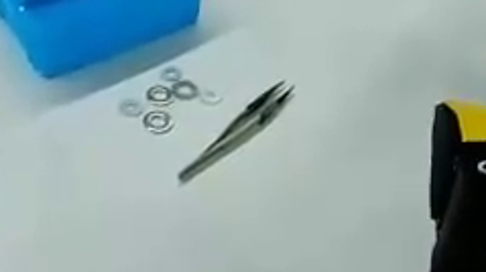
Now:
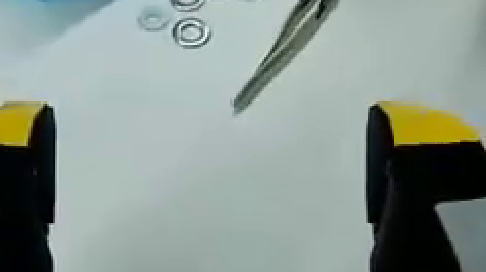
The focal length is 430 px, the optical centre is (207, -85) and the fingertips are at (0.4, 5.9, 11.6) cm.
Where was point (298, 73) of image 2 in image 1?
[236, 163]
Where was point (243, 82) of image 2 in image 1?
[189, 162]
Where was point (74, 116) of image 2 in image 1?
[58, 169]
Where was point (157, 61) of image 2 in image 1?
[128, 141]
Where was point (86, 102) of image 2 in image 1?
[66, 165]
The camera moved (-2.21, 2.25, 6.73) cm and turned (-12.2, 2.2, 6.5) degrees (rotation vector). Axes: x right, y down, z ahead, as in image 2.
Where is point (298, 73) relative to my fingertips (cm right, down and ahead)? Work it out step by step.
Same point in image 1: (236, 163)
Lens distortion: noticeable, but triangulation still works here
Without the rotation = (236, 163) rotated by (12.2, -2.2, -6.5) degrees = (238, 49)
Disparity in x = 238 − 298 = -60 px
Pixels from centre = 238 − 207 = 31 px
Depth = (focal length × move right − pixels from centre × move ahead) / disparity = (430 × (-2.21) − 31 × 6.73) / (-60) = (-950.3 − 208.63) / (-60) = -1158.93 / (-60) = 19.3 cm
Right of the camera ≈ 4.4 cm
Down from the camera ≈ 7.6 cm
From the fingertips = (right, down, depth) − fingertips = (4.4, 7.6, 19.3) − (0.4, 5.9, 11.6) = (4.0, 1.7, 7.7) cm
Is that point where the fingertips would close? no
